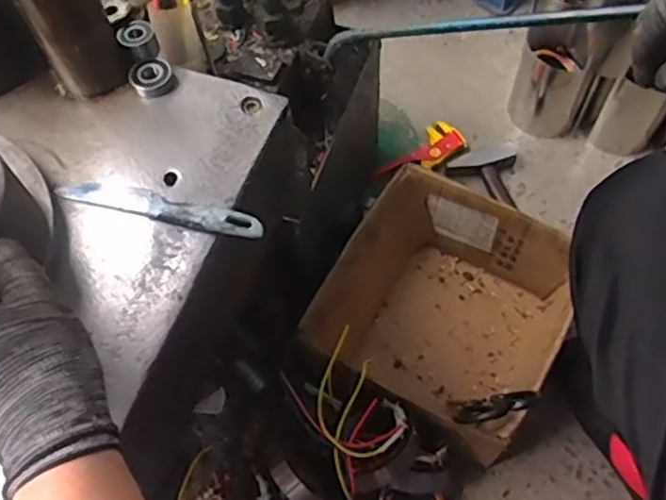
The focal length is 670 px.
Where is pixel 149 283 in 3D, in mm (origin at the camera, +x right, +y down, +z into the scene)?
(-146, 27, 532)

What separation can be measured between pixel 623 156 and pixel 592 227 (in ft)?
2.30

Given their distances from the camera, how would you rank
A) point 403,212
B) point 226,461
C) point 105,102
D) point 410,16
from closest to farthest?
point 105,102
point 226,461
point 403,212
point 410,16

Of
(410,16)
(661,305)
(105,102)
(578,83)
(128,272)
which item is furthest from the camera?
(410,16)

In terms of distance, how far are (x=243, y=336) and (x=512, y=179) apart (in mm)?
517

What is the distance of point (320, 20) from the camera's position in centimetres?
90.4

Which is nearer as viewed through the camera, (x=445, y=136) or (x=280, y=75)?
(x=280, y=75)

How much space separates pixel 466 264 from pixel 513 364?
0.544 ft

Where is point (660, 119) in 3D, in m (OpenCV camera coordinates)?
(0.535, -0.213, 1.081)

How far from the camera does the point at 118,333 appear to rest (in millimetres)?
513

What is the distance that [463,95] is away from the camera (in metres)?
1.19

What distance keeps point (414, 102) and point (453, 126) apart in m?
0.09

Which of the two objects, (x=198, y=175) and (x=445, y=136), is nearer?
(x=198, y=175)

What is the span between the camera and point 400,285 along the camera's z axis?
39.49 inches

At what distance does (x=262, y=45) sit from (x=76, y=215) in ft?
1.06

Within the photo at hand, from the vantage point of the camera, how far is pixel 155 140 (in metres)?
0.60

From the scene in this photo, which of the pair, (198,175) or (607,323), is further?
(198,175)

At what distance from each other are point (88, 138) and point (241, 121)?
0.14 meters

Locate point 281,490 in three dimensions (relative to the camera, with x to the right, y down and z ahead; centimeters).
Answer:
(-5.7, 26.4, 73.5)

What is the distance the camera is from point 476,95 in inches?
47.30

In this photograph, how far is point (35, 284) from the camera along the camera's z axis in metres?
0.38

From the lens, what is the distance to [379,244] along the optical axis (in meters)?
0.94

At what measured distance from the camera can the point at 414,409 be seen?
0.78m
